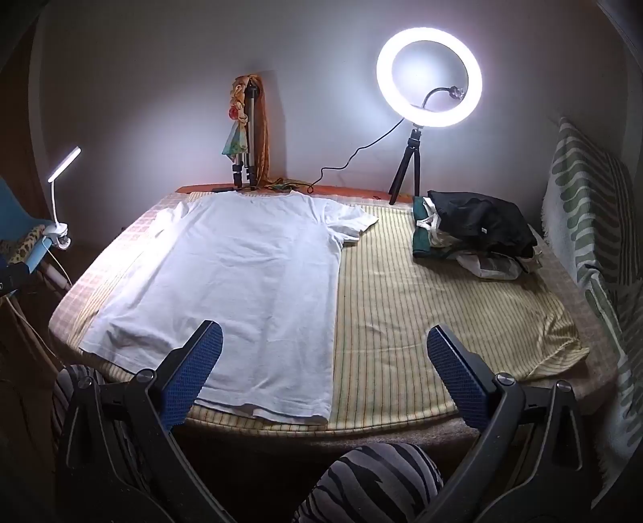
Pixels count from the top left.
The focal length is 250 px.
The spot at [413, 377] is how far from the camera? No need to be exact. About 26 cm.
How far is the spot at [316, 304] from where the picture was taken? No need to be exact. About 37 cm.
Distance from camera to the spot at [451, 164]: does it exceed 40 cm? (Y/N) Y.
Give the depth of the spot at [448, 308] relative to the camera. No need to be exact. About 36 cm.
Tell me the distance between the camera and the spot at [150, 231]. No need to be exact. About 43 cm.
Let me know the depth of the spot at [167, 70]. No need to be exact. About 52 cm.
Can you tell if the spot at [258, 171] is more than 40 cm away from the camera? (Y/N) Y.
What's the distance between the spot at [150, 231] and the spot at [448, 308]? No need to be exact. About 58 cm.
